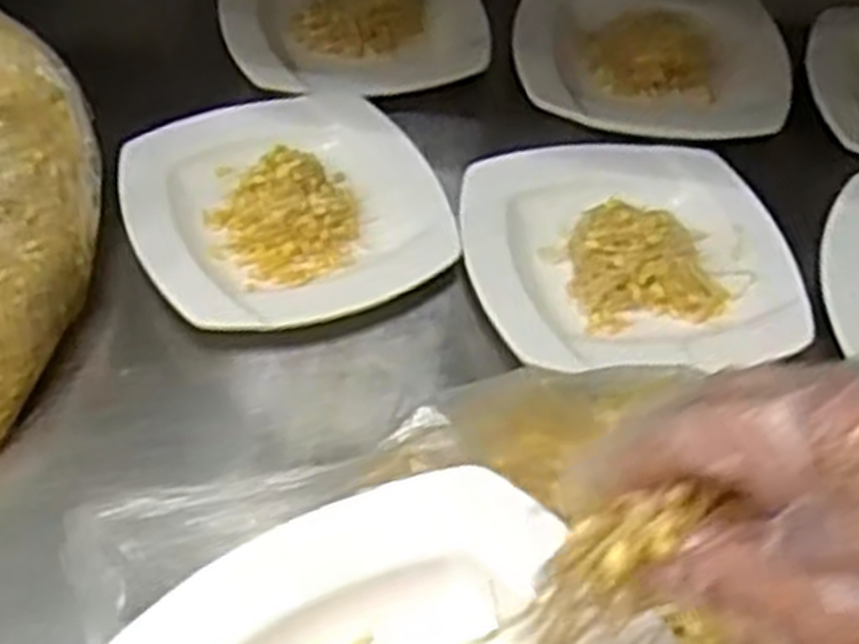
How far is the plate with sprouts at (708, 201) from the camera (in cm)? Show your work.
Endpoints: (463, 257), (795, 257)
Actual span: about 21.2 cm
Span in pixels = 795 - 463 = 332 px
Focal length: about 1140 px
Depth = focal length * actual span / span in pixels = 1140 * 21.2 / 332 = 72.8 cm
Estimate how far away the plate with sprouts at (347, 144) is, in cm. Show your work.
Endpoints: (121, 216), (455, 218)
Actual span: about 22.1 cm
Span in pixels = sqrt((455 - 121)^2 + (218 - 216)^2) = 334 px
Depth = focal length * actual span / span in pixels = 1140 * 22.1 / 334 = 75.4 cm
